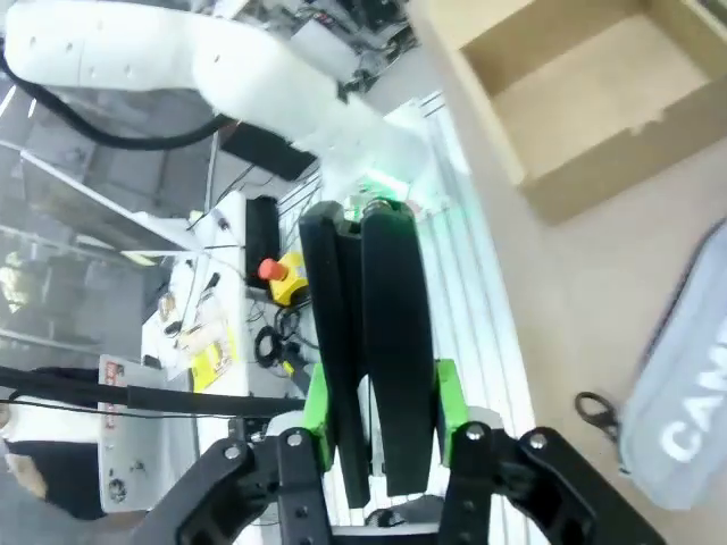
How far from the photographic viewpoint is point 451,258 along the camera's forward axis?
57.7cm

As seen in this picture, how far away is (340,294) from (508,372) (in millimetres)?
411

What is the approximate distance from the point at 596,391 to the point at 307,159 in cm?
197.6

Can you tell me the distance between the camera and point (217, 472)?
0.097 meters

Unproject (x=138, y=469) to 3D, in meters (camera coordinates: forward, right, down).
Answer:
(0.744, -0.503, 0.421)

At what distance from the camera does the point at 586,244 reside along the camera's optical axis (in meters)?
0.320

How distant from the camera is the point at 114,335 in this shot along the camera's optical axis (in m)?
2.457

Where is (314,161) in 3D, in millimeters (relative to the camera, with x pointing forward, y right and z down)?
(2081, -262, -627)

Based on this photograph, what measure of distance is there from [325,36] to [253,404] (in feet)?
6.372

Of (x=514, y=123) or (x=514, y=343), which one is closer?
(x=514, y=123)

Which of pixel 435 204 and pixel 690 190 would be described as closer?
pixel 690 190

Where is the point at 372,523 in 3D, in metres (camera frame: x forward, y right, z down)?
(0.444, 0.010, 0.302)

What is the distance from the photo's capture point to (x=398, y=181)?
0.629m

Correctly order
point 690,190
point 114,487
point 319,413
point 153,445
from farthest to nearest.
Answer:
point 153,445, point 114,487, point 690,190, point 319,413

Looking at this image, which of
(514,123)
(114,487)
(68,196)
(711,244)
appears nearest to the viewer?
(711,244)

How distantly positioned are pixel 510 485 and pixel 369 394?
5.7 cm

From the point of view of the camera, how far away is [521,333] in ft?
1.131

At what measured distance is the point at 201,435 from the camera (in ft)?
2.416

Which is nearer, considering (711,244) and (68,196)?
(711,244)

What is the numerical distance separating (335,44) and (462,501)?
7.149 feet

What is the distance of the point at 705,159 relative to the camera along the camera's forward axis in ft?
0.820

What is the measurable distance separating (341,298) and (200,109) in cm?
403.8

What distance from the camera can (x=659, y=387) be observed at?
0.718ft
